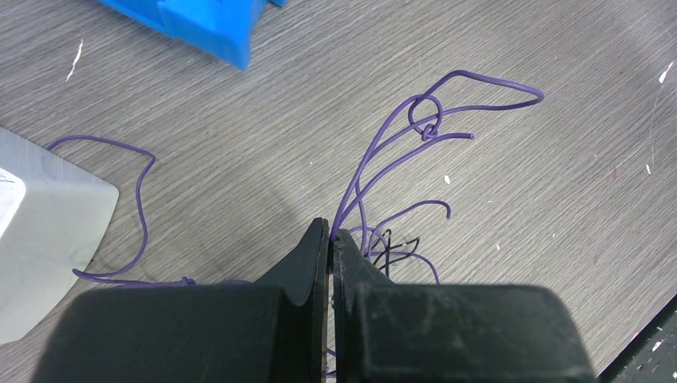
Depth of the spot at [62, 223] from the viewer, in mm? 156 mm
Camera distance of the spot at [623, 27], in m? 0.290 m
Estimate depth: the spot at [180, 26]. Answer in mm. 171 mm
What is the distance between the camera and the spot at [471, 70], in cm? 25.3 cm
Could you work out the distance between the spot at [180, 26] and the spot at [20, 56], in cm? 9.9 cm
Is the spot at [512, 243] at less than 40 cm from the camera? yep
